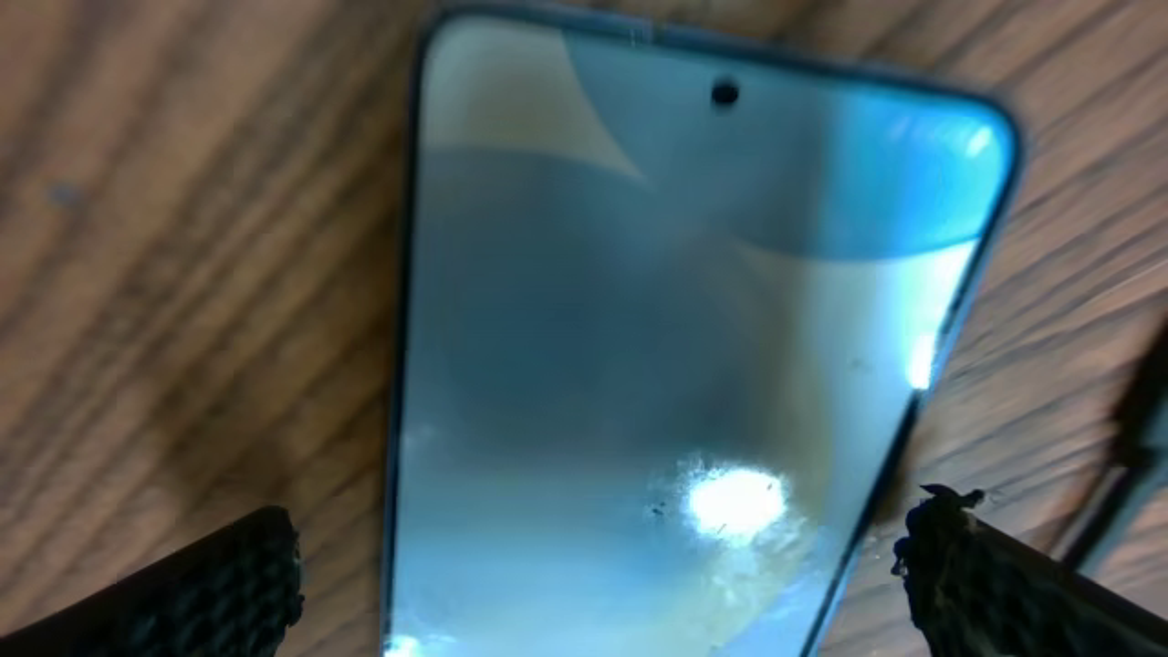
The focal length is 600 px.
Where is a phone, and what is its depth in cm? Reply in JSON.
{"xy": [707, 203], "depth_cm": 7.8}
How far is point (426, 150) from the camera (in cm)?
7.9
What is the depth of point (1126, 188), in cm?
8.0
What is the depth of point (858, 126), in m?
0.073
